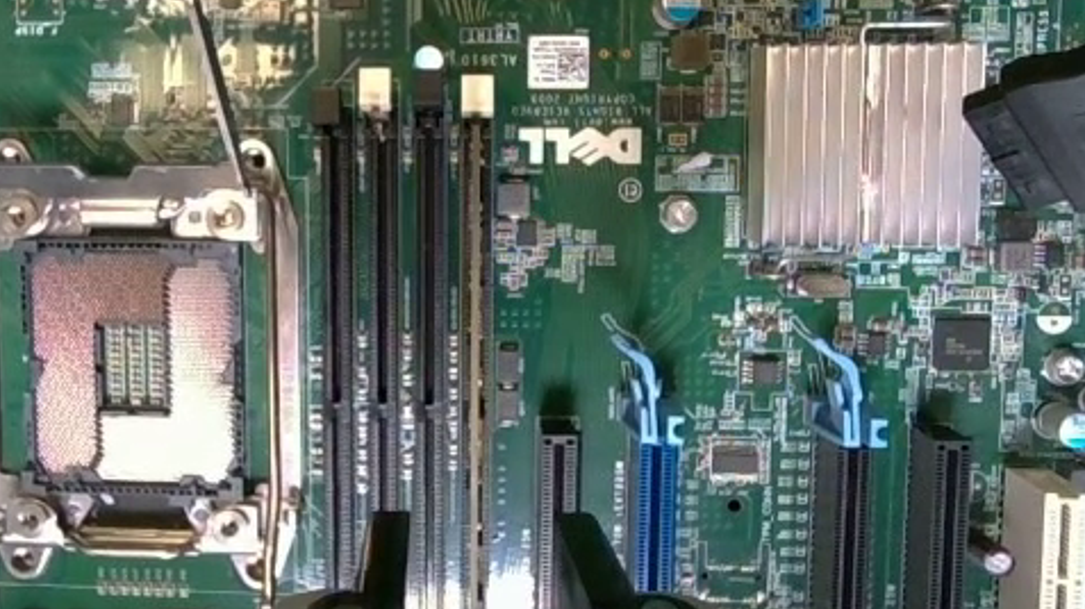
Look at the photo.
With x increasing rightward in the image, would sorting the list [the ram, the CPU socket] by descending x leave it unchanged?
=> yes
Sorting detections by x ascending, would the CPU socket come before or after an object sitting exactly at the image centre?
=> before
